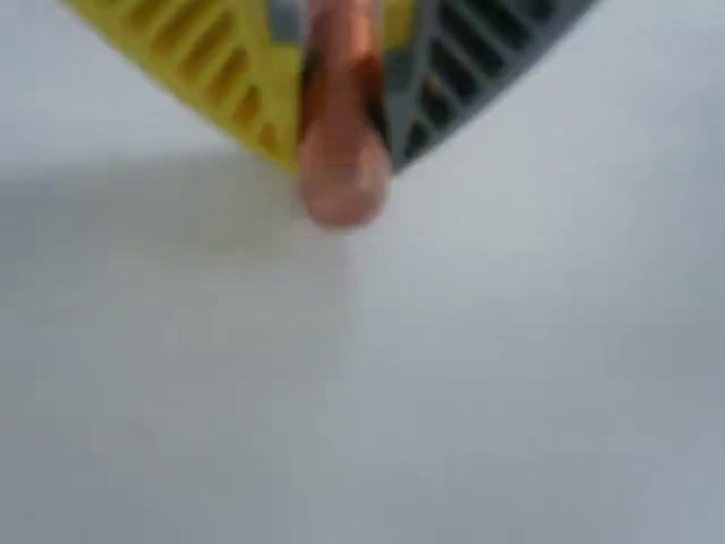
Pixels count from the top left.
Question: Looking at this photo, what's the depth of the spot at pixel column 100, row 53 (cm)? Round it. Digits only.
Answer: 12

